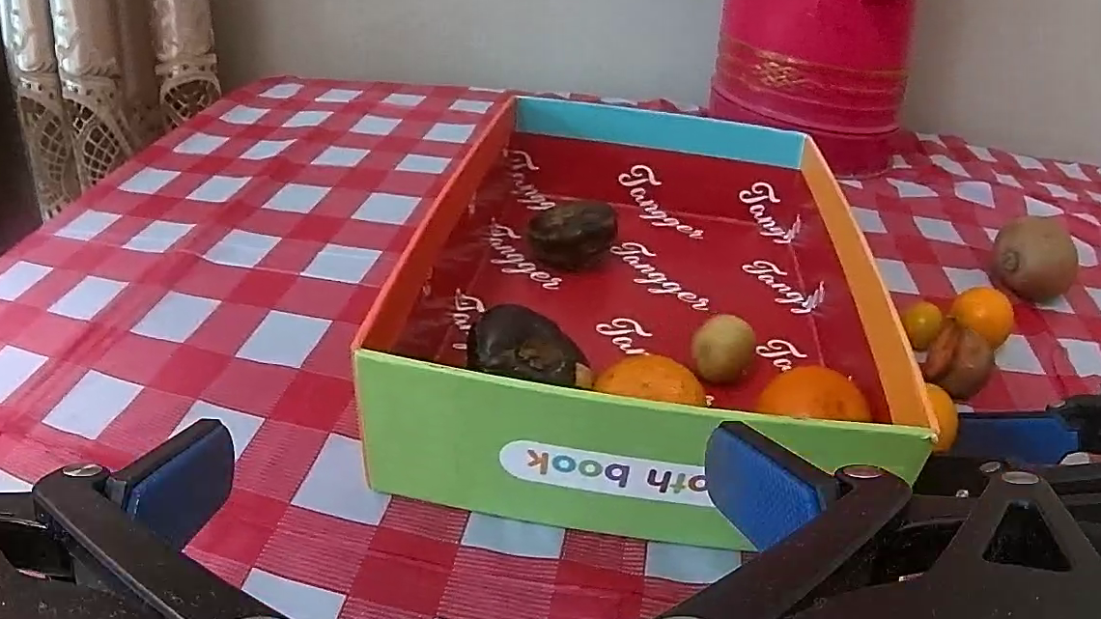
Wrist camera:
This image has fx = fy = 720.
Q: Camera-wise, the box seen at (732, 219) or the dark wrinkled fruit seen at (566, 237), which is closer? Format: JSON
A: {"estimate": "dark wrinkled fruit"}
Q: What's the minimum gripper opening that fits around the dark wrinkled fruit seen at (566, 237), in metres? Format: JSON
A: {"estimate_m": 0.042}
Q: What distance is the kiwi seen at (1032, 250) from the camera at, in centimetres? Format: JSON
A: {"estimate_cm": 30.6}
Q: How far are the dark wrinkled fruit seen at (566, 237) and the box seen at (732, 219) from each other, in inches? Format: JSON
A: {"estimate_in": 4.8}
